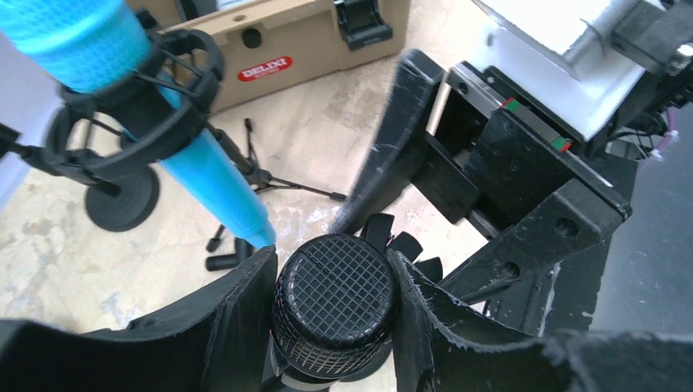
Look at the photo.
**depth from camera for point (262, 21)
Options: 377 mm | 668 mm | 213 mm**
377 mm

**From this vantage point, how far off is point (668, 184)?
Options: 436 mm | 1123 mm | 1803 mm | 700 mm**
436 mm

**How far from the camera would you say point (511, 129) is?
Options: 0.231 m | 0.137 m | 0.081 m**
0.137 m

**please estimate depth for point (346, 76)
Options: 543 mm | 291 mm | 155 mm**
543 mm

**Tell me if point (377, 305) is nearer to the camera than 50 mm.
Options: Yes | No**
No

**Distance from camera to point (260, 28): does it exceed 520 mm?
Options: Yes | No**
No

